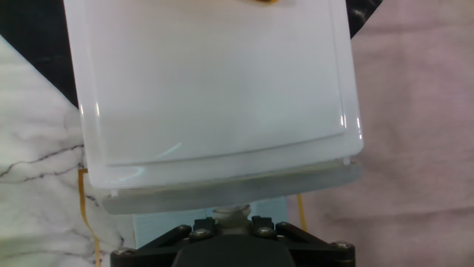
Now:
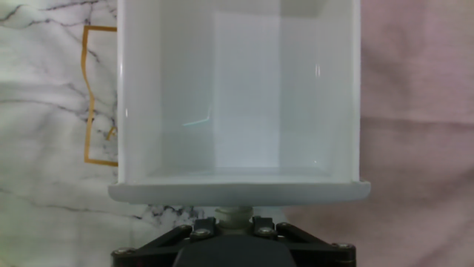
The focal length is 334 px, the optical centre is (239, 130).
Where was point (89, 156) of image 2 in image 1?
out of view
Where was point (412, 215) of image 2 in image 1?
out of view
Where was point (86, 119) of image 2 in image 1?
[94, 262]
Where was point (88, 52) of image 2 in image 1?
[86, 196]
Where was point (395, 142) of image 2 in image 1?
[401, 236]
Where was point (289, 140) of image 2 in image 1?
out of view
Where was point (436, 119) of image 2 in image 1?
[437, 207]
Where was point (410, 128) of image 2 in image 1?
[413, 220]
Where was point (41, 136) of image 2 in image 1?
out of view
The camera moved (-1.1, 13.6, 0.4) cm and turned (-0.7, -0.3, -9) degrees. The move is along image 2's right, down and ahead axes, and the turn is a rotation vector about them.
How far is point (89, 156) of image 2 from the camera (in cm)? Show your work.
In image 1: out of view, so can't triangulate
Estimated depth ≈ 39.8 cm
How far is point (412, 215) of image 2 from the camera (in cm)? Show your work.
In image 1: out of view, so can't triangulate
Estimated depth ≈ 39.9 cm
